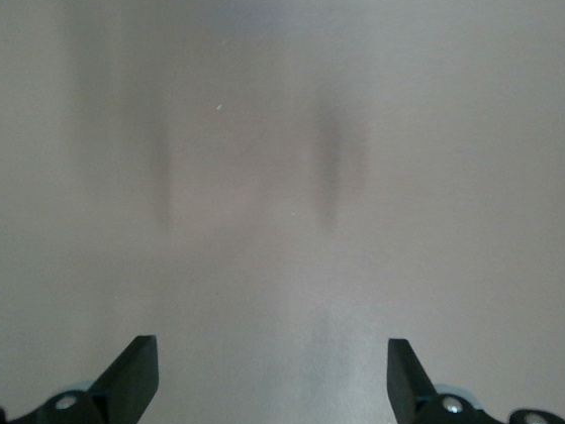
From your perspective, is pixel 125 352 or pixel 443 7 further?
pixel 443 7

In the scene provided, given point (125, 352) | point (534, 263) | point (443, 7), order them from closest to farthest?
point (125, 352) < point (443, 7) < point (534, 263)

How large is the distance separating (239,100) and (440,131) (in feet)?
0.36

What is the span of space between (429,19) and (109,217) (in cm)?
20.2

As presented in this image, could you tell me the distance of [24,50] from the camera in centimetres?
20.5

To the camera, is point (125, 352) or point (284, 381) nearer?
point (125, 352)

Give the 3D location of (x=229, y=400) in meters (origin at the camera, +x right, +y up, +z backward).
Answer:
(-0.031, -0.113, -0.237)

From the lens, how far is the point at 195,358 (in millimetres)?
233

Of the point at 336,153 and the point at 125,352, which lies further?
the point at 336,153

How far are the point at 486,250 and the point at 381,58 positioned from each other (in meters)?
0.12

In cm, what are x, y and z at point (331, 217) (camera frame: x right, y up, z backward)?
(2.7, -0.3, -21.8)

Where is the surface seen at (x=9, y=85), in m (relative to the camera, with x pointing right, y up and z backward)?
(-0.142, 0.066, -0.208)

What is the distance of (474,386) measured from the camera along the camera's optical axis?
23.4 centimetres

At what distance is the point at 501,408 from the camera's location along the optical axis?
0.24m

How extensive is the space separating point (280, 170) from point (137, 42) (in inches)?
3.89

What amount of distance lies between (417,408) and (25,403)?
9.29 inches

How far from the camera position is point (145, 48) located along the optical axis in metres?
0.20

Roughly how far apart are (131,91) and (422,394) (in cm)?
19.3

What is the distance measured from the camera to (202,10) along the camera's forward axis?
20.0 centimetres

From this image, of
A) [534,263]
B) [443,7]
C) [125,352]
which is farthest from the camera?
[534,263]

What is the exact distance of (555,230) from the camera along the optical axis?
0.22m

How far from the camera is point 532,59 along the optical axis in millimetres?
201

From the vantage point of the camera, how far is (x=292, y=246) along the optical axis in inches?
8.70
